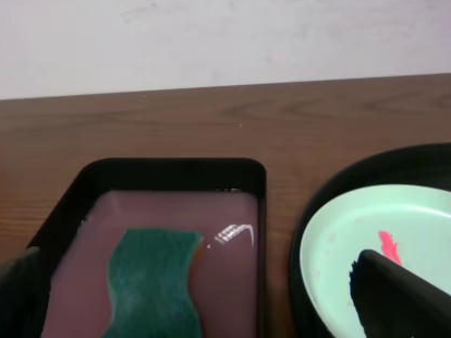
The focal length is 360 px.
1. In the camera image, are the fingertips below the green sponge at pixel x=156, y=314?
No.
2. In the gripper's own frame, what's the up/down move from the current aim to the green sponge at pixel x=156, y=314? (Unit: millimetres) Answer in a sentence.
The TCP, moving up or down in the tool frame to center on the green sponge, needs to go 133 millimeters down.
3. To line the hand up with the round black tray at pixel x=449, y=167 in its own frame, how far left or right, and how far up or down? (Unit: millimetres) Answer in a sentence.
Aligning the claw with the round black tray at pixel x=449, y=167 in the gripper's frame takes 254 millimeters right and 109 millimeters down.
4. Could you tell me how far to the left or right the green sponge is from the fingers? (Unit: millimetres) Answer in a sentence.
Lining my fingers up with the green sponge takes a sideways move of 29 millimeters left.
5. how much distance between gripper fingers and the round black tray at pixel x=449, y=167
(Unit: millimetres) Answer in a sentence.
The round black tray sits 367 millimeters from the gripper's fingertips.
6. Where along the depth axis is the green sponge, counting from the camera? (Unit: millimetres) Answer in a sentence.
Relative to the camera, the green sponge sits at a depth of 233 millimeters.
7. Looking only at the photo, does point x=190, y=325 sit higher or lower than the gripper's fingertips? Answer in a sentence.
In the photo, point x=190, y=325 appears lower than the gripper's fingertips.
